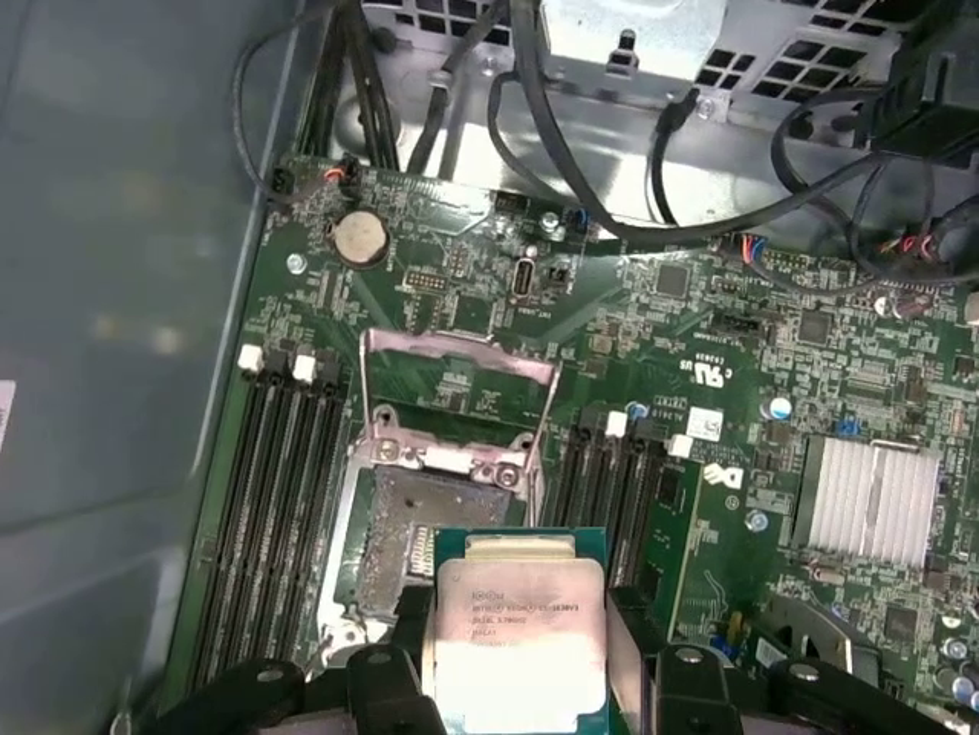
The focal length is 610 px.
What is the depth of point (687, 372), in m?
0.24
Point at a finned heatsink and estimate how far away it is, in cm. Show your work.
Position in the image: (868, 493)
Edges: (802, 489), (931, 511)
Apparent size = sqrt((931 - 802)^2 + (511 - 489)^2) = 131 px
Physical size ≈ 4.6 cm
Distance from the camera = focal length * physical size / apparent size = 610 * 4.6 / 131 = 21.4 cm
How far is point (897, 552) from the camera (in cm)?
22.3
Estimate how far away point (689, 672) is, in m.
0.10
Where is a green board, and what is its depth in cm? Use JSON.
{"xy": [681, 336], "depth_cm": 23.7}
